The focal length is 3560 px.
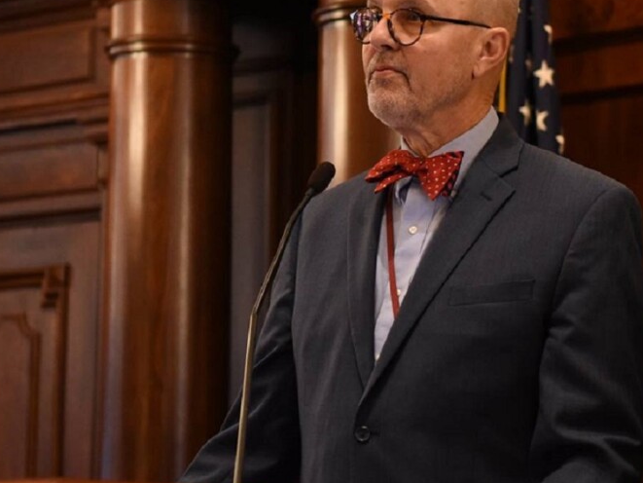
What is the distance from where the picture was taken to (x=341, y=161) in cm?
866

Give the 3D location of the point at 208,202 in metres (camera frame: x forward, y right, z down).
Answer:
(9.75, -0.31, -0.11)

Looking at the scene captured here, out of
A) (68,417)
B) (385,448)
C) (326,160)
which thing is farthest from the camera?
(68,417)

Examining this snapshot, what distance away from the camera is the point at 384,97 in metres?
6.25

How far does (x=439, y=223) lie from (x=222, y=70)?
12.7 ft

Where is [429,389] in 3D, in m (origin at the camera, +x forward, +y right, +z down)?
(5.82, 0.18, 0.24)

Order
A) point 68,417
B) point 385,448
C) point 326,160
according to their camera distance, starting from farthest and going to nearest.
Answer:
point 68,417, point 326,160, point 385,448

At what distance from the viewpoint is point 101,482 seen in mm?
4717

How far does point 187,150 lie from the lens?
31.8 ft

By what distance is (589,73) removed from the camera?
30.1 ft

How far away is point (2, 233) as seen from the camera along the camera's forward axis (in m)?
11.6

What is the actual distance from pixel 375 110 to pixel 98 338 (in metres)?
4.83

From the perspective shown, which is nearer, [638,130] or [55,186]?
[638,130]

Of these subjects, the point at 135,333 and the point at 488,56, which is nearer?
the point at 488,56

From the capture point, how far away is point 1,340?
11.4 meters

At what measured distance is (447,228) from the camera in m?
6.05

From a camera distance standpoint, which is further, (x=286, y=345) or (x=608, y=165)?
(x=608, y=165)

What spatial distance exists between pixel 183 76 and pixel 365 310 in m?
3.78

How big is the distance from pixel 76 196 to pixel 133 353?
1.88 metres

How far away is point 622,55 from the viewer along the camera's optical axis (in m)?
9.08

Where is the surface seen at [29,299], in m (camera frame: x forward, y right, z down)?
(11.41, -0.93, 0.19)

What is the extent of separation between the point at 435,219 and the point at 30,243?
5335 mm

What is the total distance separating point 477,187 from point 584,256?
385mm
